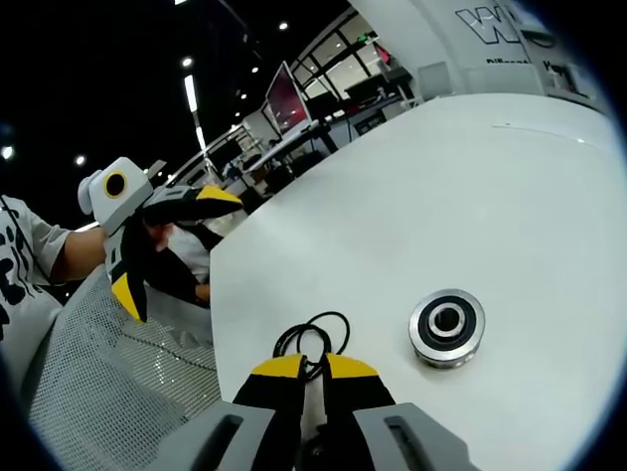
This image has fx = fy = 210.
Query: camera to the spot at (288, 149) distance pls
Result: 24.0 in.
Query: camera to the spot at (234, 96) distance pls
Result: 126.3 in.
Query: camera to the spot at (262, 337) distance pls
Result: 6.7 in.
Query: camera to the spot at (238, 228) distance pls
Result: 19.9 in.
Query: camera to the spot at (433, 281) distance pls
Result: 4.9 in.
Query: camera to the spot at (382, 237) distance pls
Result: 7.5 in.
